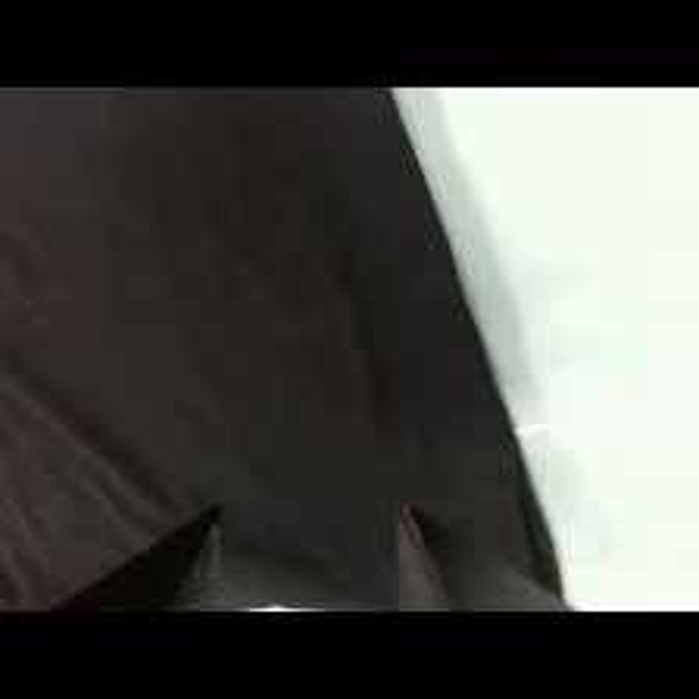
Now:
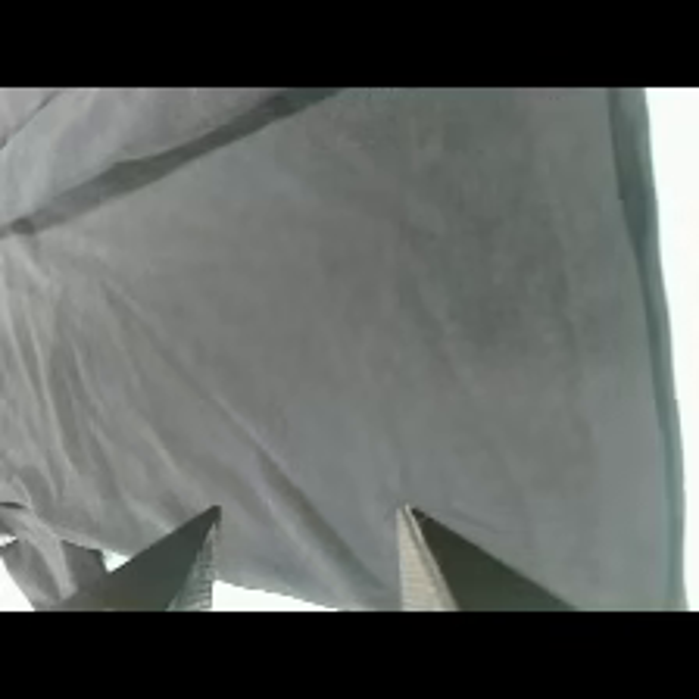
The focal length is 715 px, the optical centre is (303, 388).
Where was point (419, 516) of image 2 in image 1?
on the gripper
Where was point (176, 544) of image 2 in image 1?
on the gripper
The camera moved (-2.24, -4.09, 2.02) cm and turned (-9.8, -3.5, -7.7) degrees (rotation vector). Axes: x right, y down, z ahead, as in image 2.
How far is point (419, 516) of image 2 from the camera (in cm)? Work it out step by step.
Same point in image 1: it moves with the camera, so can't triangulate
Estimated depth ≈ 18.5 cm
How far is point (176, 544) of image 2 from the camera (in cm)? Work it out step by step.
Same point in image 1: it moves with the camera, so can't triangulate
Estimated depth ≈ 16.5 cm
